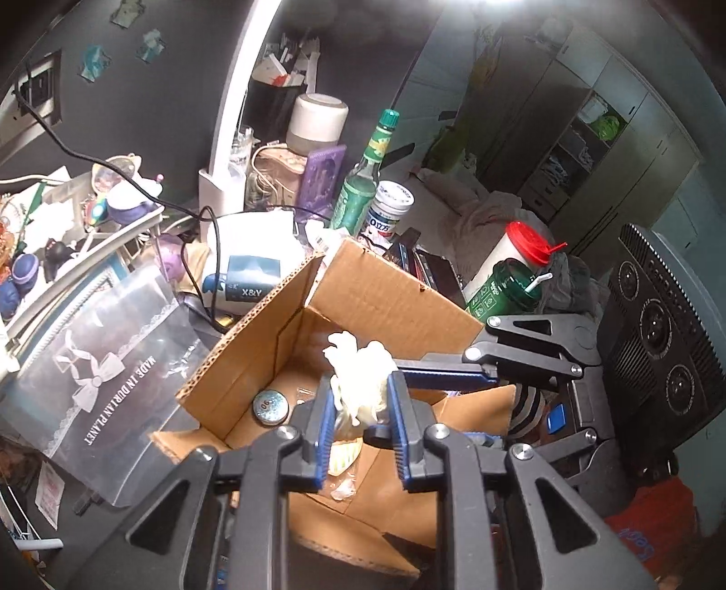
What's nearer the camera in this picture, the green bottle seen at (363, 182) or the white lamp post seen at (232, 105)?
white lamp post
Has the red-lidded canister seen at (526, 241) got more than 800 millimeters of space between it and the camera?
no
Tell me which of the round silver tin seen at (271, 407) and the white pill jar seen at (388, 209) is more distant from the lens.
white pill jar
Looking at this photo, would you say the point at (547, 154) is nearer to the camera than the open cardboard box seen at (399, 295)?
no
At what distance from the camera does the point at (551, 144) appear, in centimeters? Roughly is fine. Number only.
162
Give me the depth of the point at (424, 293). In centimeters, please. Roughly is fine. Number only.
23
